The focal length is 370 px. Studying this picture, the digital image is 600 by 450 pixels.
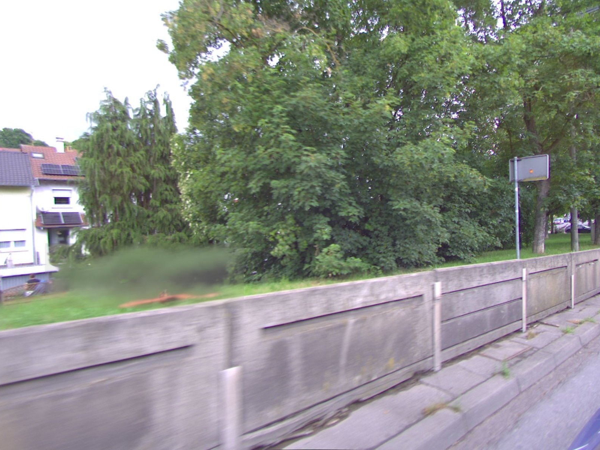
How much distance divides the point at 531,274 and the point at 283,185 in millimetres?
4716

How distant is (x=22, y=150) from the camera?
2915 cm

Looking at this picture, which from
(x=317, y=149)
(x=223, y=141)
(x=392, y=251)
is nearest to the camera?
(x=317, y=149)

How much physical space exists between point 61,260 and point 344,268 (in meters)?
18.6

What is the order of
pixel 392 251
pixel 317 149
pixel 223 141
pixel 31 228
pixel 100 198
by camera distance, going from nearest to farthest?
pixel 317 149 < pixel 392 251 < pixel 223 141 < pixel 100 198 < pixel 31 228

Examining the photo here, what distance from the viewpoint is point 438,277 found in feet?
26.8

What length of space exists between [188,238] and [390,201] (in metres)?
14.2

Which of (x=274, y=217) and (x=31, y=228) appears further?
(x=31, y=228)

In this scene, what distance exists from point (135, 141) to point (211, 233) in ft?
34.2

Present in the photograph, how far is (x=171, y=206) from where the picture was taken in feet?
62.6

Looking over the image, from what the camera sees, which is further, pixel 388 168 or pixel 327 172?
pixel 388 168

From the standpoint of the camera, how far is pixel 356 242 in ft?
28.4

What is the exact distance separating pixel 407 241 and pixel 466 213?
493 cm

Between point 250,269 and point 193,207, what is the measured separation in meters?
2.67

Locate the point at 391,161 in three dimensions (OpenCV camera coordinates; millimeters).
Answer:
(1917, -1266, 7670)

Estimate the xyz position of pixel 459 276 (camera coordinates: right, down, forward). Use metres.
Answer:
(3.75, 1.15, 8.56)

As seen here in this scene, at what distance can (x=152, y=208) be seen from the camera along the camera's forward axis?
1901cm

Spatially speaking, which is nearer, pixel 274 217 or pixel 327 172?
pixel 327 172

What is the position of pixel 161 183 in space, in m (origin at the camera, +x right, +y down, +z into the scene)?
(-6.94, -2.03, 18.98)

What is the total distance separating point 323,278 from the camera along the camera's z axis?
804 cm

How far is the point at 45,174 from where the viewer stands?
27.1 meters

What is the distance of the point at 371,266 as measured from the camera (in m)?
9.76

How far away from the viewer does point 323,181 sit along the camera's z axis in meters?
7.23
